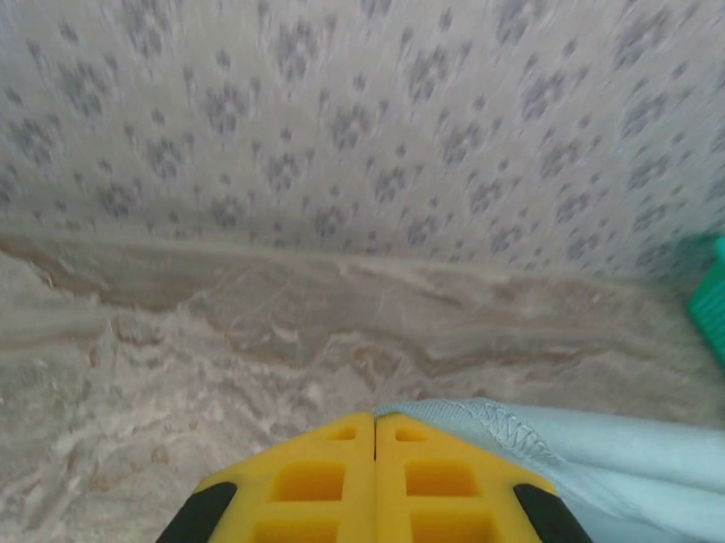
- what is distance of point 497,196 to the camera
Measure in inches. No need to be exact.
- 20 in.
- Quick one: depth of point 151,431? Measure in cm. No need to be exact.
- 37 cm.
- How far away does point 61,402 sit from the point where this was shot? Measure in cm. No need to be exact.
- 37 cm.
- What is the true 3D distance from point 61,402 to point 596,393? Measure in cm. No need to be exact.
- 53 cm.
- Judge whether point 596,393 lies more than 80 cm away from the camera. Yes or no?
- No.
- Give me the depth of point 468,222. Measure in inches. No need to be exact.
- 21 in.
